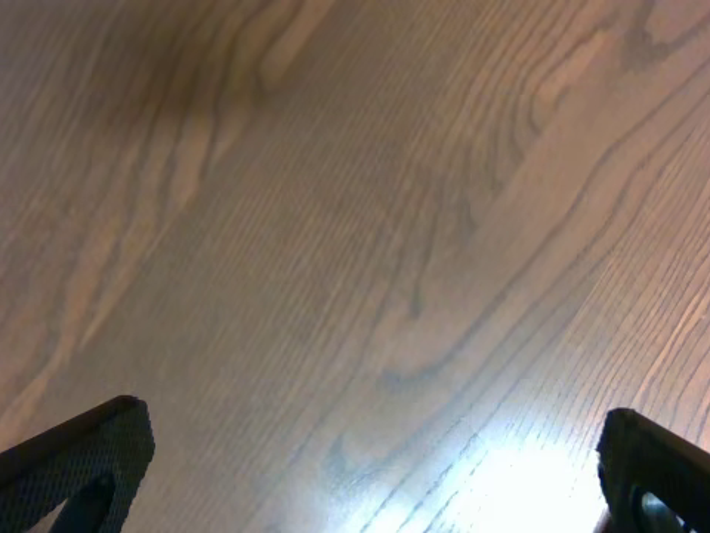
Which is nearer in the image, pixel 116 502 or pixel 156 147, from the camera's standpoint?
pixel 116 502

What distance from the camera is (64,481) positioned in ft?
0.240

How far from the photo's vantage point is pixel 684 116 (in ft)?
1.176

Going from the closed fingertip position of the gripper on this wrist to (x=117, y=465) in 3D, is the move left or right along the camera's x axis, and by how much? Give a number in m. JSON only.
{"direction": "left", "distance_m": 0.046}

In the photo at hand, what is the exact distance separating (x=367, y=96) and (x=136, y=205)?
180 millimetres

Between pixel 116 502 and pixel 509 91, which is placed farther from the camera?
pixel 509 91

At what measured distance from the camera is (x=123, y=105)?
0.340 m

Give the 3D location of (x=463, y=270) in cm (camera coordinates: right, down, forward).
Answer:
(7.9, 0.3, 34.7)

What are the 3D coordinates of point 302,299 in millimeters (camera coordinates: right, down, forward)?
(-37, 24, 341)

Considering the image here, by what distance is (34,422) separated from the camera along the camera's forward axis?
331 mm

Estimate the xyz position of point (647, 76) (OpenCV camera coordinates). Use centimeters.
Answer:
(22.5, -14.6, 35.8)

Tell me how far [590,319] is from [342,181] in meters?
0.210

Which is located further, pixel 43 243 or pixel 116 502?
pixel 43 243

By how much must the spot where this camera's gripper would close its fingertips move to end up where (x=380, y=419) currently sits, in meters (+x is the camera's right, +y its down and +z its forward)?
(0.016, 0.074, 0.247)

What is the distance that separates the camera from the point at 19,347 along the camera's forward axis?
33.2 centimetres

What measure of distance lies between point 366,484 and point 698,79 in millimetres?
397

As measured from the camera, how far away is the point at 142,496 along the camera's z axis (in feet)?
1.092

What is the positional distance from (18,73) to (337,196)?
0.778 feet

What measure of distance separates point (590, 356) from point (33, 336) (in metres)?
0.396

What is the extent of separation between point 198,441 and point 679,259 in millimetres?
378

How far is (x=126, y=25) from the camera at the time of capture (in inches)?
13.47

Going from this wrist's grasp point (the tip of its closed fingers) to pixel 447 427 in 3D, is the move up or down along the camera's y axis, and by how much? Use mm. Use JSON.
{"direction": "down", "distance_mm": 81}

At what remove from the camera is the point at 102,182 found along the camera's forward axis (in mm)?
338

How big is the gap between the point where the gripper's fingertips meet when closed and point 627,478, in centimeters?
4.7

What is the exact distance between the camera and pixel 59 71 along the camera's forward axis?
33.9 centimetres
